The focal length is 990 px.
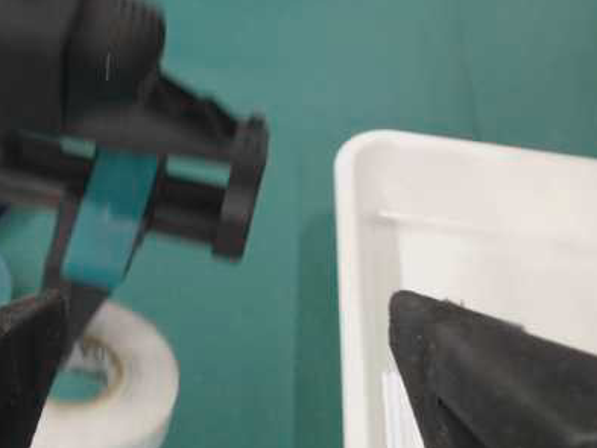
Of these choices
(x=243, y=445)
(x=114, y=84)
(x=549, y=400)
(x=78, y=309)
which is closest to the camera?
(x=549, y=400)

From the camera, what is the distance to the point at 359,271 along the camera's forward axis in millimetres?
424

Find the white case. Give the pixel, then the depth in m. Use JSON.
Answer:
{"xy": [558, 278], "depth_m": 0.503}

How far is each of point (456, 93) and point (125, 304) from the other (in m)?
0.26

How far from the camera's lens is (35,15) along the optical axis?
21.8 centimetres

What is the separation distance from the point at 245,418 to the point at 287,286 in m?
0.08

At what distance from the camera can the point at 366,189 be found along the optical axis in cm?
48.8

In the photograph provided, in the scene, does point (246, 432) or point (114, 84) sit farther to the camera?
point (246, 432)

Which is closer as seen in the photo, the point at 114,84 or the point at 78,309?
the point at 114,84

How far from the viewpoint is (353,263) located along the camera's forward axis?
42.5cm

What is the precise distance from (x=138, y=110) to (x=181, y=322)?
8.22 inches

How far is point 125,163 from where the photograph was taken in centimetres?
25.6

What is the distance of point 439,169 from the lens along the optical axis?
49.4cm

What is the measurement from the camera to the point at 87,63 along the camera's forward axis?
22.8 cm

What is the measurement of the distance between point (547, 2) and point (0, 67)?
545 millimetres

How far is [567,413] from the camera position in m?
0.10

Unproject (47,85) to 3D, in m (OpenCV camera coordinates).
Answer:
(-0.057, -0.031, 0.222)

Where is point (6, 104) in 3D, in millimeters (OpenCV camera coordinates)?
(-67, -28, 226)
